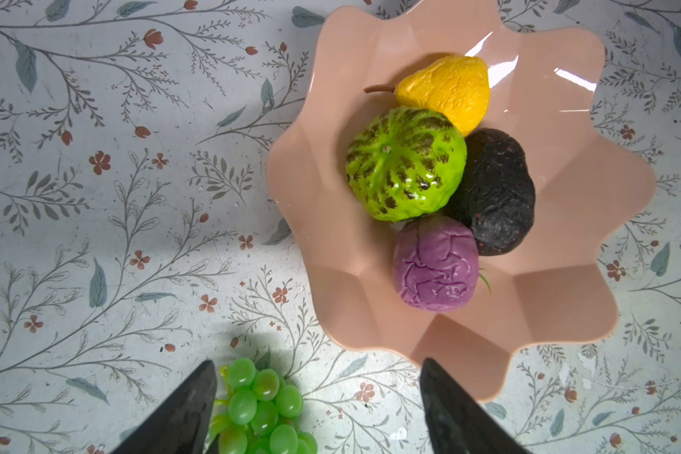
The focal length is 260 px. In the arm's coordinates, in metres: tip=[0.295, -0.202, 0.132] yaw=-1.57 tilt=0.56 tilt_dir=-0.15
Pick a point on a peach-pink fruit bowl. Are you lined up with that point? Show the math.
Peach-pink fruit bowl: pixel (568, 189)
Where the gripper would land: (300, 307)
Offset right in the picture ≈ 0.205 m
Offset up in the picture ≈ 0.088 m
Picture right, in the arm's axes = (cos(yaw), sin(yaw)) = (cos(-1.57), sin(-1.57)) = (0.001, -1.000)
Picture up, in the arm's axes = (-sin(yaw), cos(yaw)) = (1.000, 0.001)
Move = offset right · picture right + offset up · picture up = 0.205 · (0.001, -1.000) + 0.088 · (1.000, 0.001) = (0.088, -0.205) m
Target = tip + move = (0.295, -0.202) + (0.088, -0.205) = (0.383, -0.407) m
Length of the move = √(0.088² + (-0.205)²) = 0.223 m
Lined up (within 0.02 m)? 0.223 ≥ 0.02, so no
